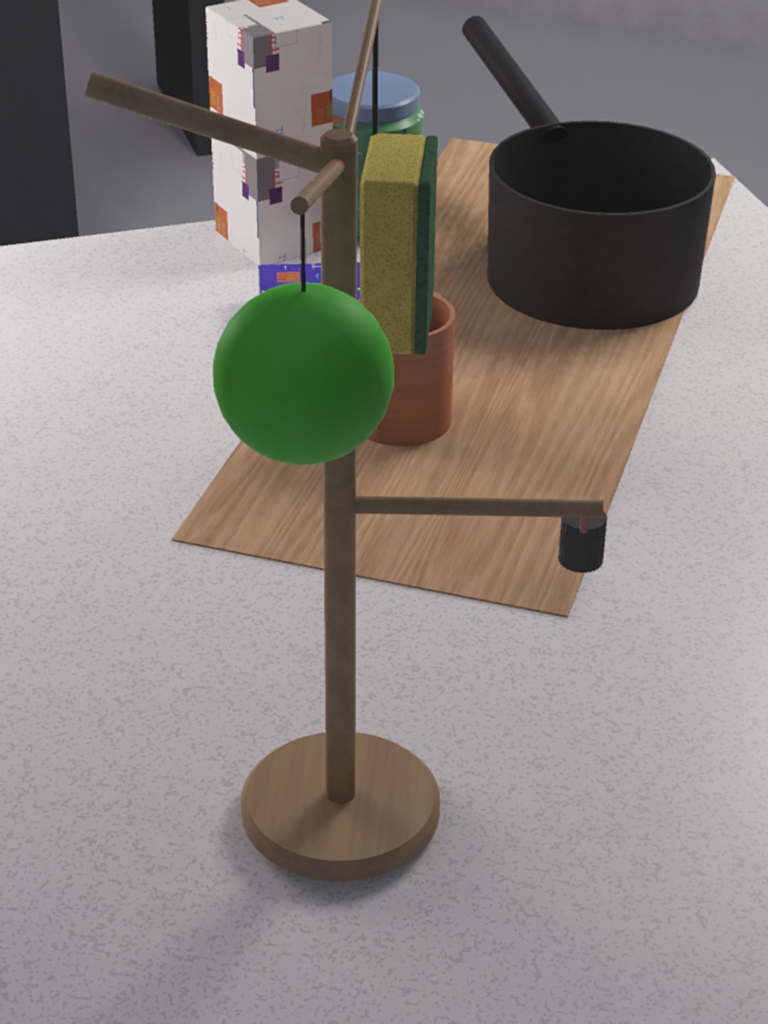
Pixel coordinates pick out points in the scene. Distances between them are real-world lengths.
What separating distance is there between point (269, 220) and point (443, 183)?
0.686 feet

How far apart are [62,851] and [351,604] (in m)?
0.204

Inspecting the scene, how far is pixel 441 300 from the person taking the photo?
127.7 centimetres

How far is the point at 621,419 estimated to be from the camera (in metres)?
1.312

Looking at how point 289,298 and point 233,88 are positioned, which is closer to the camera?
point 289,298

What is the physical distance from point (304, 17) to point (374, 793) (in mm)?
681

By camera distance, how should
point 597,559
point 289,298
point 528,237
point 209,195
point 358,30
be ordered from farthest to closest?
point 358,30 → point 209,195 → point 528,237 → point 597,559 → point 289,298

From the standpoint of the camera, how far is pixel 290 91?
1.431 meters

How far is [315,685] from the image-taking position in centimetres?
107.6

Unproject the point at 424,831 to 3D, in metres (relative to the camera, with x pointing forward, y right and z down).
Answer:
(0.963, 0.020, 0.162)

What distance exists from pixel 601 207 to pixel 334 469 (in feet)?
2.424

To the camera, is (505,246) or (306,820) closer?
(306,820)

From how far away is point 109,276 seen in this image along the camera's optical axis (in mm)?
1482

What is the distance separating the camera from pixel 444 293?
1.461 metres

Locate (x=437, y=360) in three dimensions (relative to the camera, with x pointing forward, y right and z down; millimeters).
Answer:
(1253, 35, -100)

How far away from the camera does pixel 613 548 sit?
1189 mm

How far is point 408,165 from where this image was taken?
932mm
